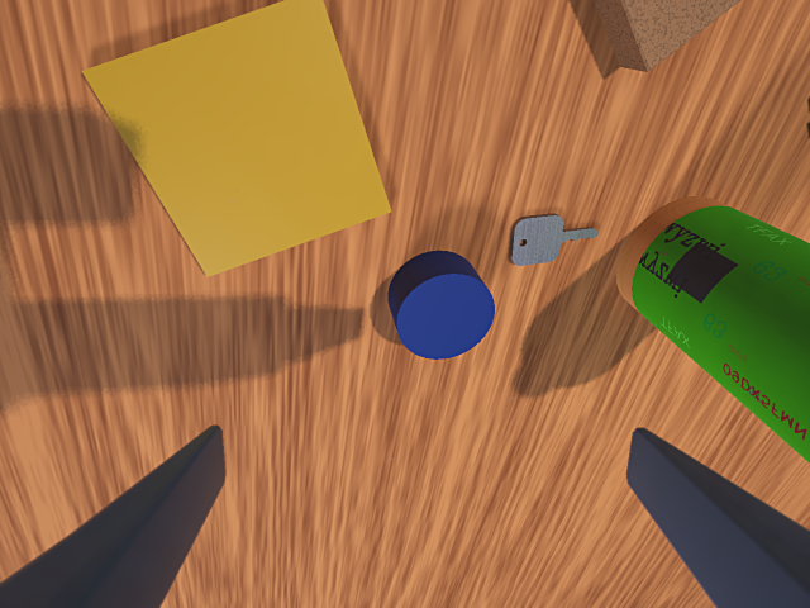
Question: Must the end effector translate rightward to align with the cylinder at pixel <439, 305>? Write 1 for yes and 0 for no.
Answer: 1

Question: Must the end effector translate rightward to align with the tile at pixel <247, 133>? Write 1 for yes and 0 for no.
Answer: 0

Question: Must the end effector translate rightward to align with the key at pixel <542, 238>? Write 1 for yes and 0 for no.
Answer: 1

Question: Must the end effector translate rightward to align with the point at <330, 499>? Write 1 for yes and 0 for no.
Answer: 0

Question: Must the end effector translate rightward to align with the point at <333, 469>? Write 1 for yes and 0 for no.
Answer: 0

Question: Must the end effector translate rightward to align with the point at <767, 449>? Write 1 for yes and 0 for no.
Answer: 1

